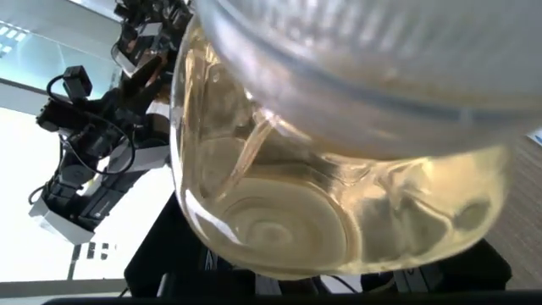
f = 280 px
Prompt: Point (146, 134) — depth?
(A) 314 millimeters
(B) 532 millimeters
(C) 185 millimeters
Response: (B) 532 millimeters

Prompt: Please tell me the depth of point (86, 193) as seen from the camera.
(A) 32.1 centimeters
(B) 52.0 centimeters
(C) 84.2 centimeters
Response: (B) 52.0 centimeters

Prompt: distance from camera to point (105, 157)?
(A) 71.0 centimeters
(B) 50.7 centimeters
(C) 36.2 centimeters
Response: (B) 50.7 centimeters

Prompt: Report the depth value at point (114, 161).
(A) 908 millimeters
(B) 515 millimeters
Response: (B) 515 millimeters

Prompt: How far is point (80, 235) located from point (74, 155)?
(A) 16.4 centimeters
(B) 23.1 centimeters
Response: (A) 16.4 centimeters

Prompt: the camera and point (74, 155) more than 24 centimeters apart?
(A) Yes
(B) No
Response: (A) Yes

